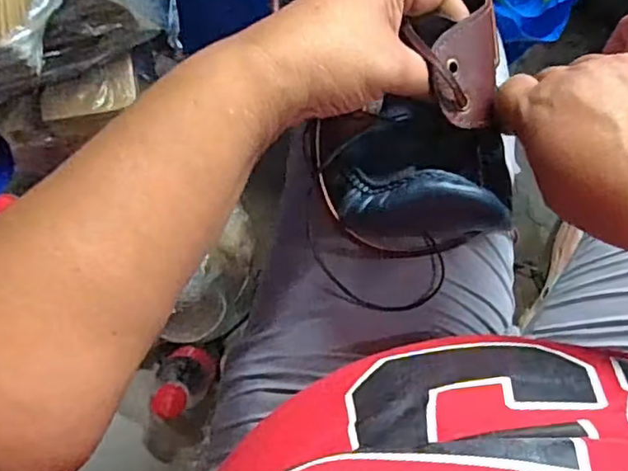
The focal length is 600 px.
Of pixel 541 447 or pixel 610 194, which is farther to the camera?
pixel 610 194

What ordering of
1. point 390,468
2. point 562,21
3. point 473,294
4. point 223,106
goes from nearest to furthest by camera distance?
1. point 390,468
2. point 223,106
3. point 473,294
4. point 562,21

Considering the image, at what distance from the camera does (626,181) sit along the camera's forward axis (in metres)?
0.229

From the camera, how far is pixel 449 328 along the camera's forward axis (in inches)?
13.65

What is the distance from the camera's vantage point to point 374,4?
0.895 feet

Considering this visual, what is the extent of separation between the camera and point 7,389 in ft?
0.709

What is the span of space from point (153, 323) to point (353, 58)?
5.58 inches

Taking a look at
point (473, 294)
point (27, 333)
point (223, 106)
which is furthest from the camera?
point (473, 294)

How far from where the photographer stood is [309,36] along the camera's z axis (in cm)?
25.8

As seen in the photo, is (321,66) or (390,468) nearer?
(390,468)

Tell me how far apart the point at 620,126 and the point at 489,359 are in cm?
11.7

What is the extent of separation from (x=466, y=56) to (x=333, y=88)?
8.3 centimetres

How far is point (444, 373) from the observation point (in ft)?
0.865

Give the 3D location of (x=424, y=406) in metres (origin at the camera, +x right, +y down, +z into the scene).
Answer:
(0.047, 0.071, 0.249)

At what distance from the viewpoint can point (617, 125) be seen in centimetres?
23.5

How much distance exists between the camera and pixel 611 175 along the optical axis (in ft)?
0.763

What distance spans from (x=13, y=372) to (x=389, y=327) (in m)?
0.192

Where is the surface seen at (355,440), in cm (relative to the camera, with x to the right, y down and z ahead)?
(1.9, 8.5, 25.3)

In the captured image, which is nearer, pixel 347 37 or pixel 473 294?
pixel 347 37

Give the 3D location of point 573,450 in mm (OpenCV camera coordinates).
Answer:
(85, 70, 189)

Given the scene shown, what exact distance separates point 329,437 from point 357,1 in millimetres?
192

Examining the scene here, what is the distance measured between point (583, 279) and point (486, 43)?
21.4 cm

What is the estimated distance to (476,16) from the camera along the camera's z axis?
0.301 m
